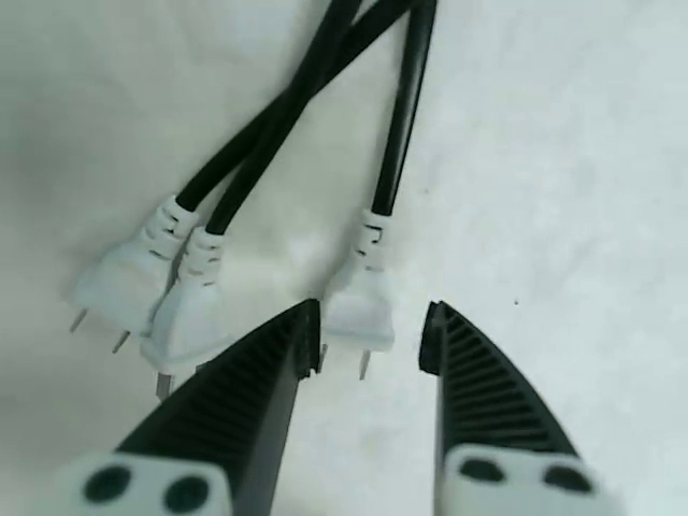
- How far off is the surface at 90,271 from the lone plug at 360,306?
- 2.9 inches
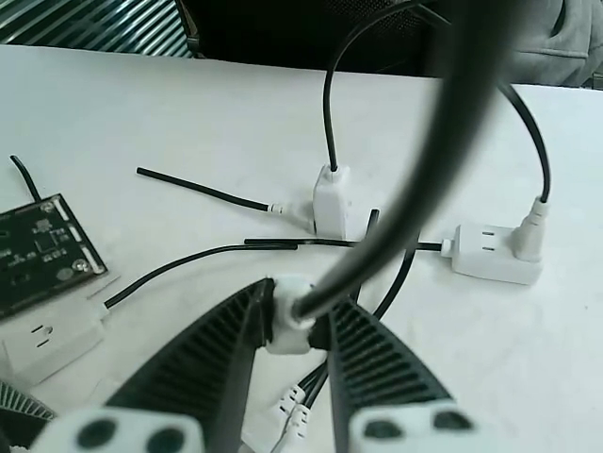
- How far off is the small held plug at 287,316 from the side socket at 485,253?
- 6.9 inches
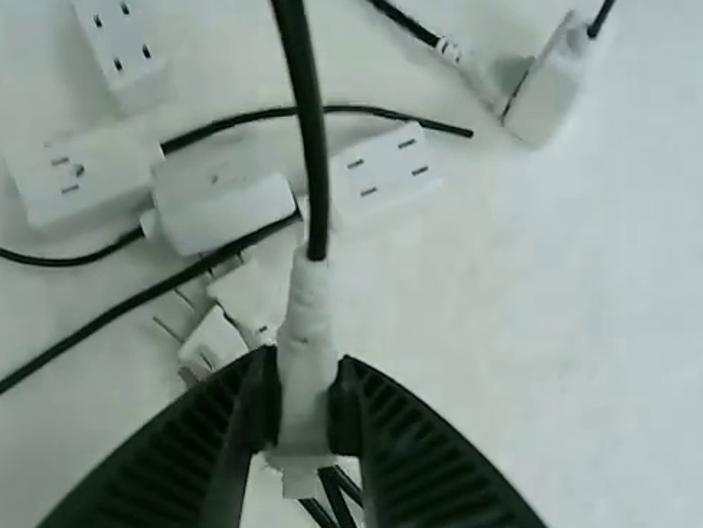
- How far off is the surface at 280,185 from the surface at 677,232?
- 6.3 inches
